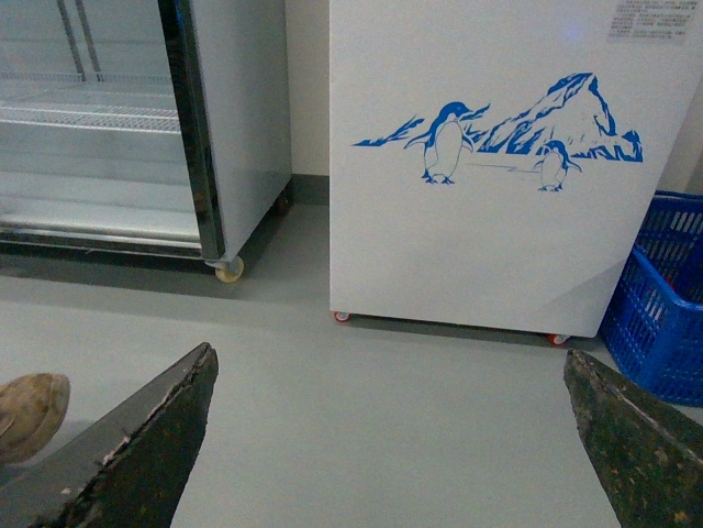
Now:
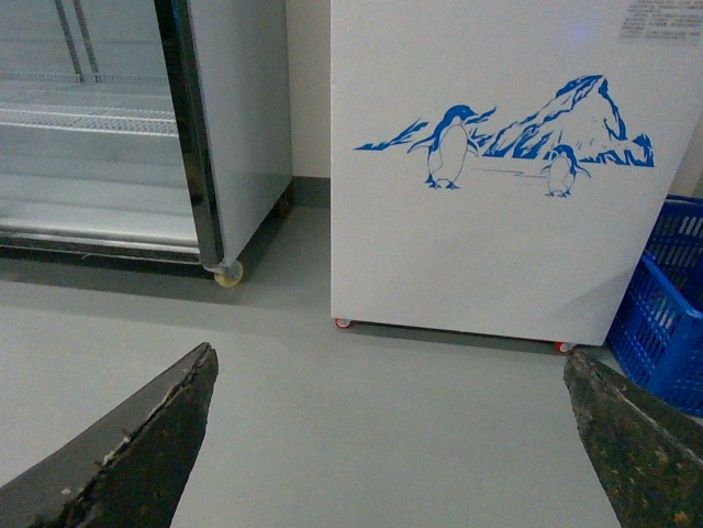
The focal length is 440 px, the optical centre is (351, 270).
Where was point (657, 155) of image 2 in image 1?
[646, 151]
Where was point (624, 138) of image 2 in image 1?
[614, 133]
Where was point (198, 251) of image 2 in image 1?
[200, 246]
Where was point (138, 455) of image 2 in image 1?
on the gripper
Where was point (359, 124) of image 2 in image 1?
[357, 121]
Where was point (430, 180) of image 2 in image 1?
[426, 176]
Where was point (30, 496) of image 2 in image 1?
on the gripper
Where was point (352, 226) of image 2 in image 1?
[350, 220]
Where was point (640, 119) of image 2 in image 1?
[629, 115]
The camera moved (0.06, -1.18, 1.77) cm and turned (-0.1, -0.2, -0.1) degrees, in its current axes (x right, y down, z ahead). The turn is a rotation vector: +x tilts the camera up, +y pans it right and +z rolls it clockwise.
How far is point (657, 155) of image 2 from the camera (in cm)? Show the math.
Same point in image 1: (646, 151)
Lens distortion: small
Without the rotation = (646, 151) rotated by (0.1, 0.2, 0.1) degrees = (649, 150)
Parallax in x = 649 - 657 = -8 px, too small to triangulate
Depth ~ 61.9 cm
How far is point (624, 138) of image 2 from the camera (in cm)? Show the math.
Same point in image 1: (614, 133)
Lens distortion: small
Without the rotation = (614, 133) rotated by (0.1, 0.2, 0.1) degrees = (616, 132)
Parallax in x = 616 - 624 = -8 px, too small to triangulate
Depth ~ 61.5 cm
